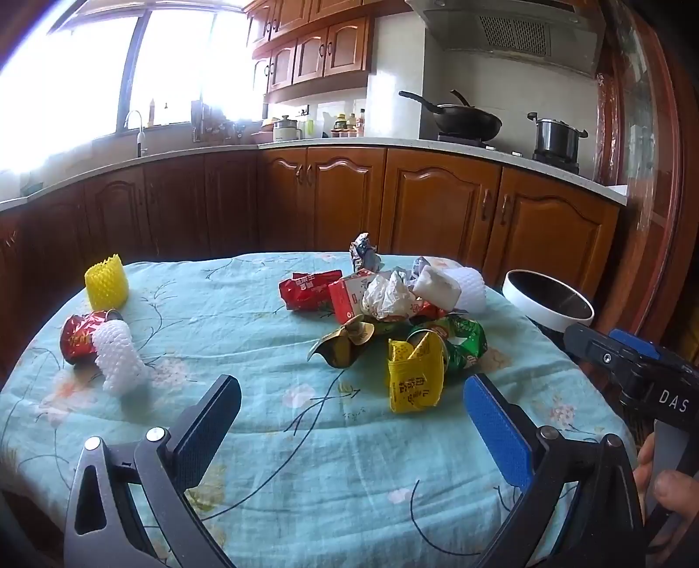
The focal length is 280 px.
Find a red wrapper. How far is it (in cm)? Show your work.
Pixel: (304, 290)
Endpoints: (310, 274), (312, 310)
Span in pixels = √((312 − 310)² + (310 − 274)²) = 36 px
Actual span ≈ 5.2 cm
Depth = focal length × actual span / span in pixels = 280 × 5.2 / 36 = 40.4 cm
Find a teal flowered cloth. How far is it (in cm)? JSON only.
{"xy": [316, 476], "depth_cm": 18.2}
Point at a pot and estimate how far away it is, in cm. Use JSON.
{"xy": [464, 121], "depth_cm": 88.5}
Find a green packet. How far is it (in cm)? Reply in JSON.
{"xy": [462, 336], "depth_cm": 31.2}
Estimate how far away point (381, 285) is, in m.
0.339
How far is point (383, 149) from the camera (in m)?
0.990
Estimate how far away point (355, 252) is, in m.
0.482
